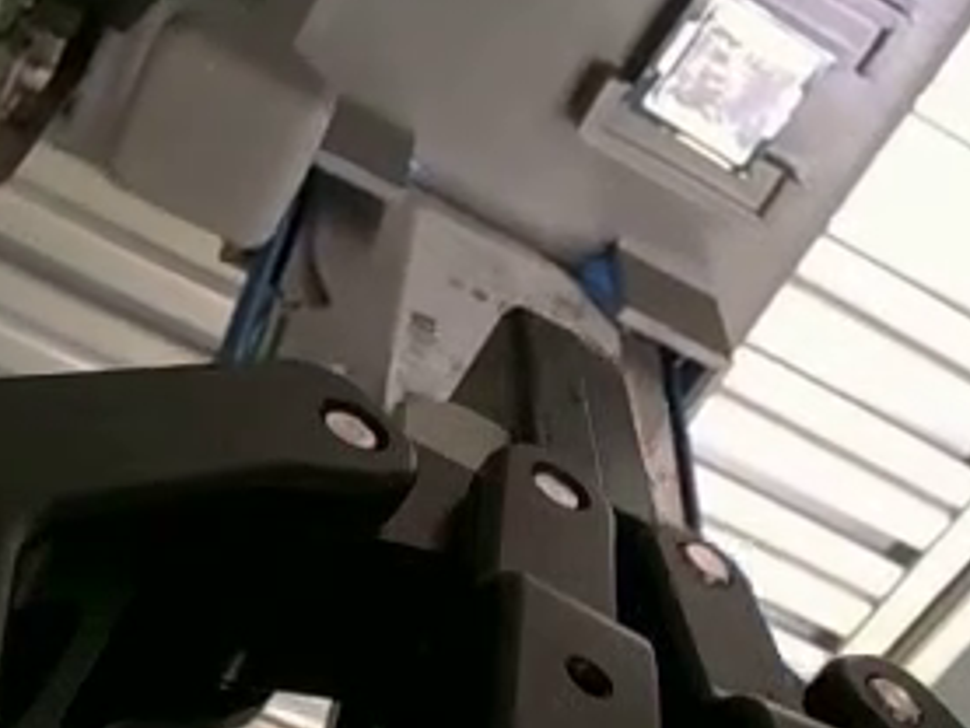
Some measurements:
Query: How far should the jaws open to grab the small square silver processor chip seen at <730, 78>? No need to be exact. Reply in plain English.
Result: The breadth of the small square silver processor chip seen at <730, 78> is about 4 cm.
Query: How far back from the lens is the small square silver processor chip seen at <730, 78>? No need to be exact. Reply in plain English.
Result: From the viewpoint of this photo, the small square silver processor chip seen at <730, 78> is 33 cm away.
